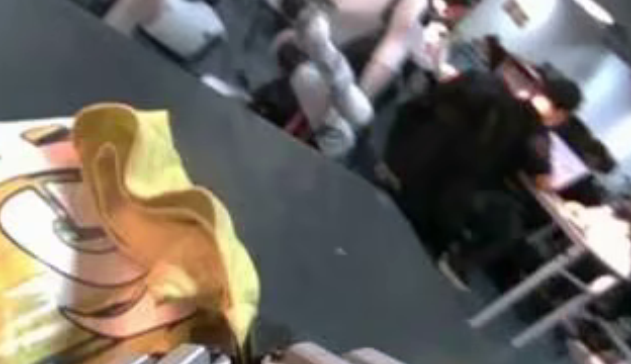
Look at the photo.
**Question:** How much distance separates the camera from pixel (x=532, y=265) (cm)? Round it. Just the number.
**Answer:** 367

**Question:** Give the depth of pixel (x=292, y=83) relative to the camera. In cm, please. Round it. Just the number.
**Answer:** 220

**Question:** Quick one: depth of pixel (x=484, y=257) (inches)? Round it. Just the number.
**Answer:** 135

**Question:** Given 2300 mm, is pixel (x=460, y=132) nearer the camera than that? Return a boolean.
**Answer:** false

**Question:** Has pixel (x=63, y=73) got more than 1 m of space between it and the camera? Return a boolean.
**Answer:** false

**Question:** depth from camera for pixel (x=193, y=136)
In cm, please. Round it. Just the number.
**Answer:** 57

